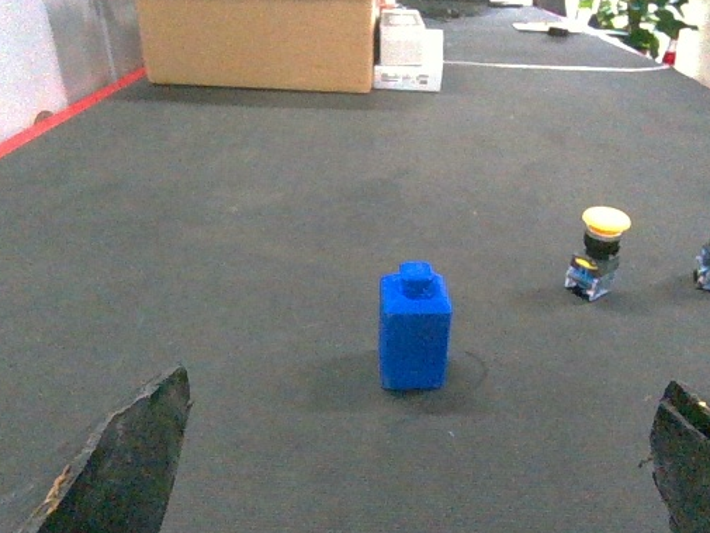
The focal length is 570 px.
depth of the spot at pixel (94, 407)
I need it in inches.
15.7

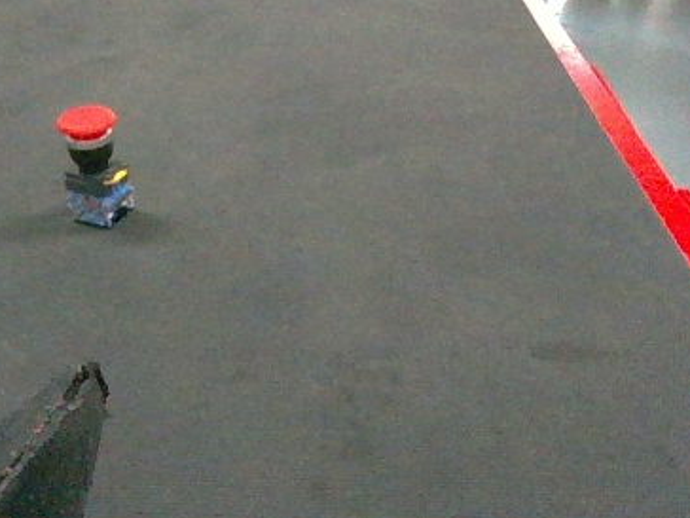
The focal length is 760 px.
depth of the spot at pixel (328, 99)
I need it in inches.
29.1

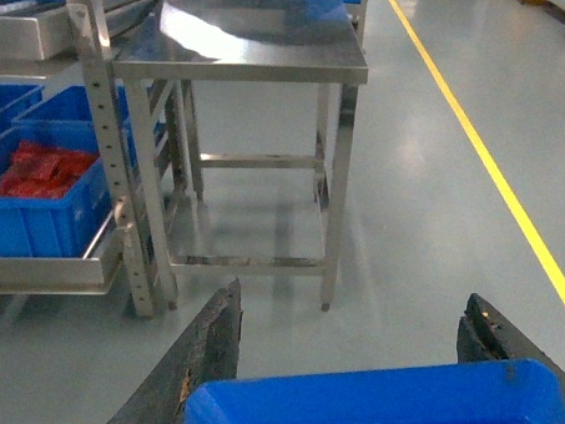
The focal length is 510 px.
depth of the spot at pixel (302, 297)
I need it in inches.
63.4

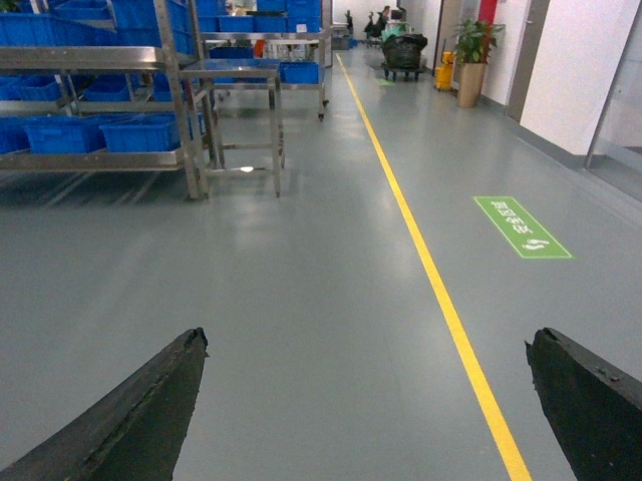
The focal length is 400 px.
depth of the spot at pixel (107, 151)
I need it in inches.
94.0

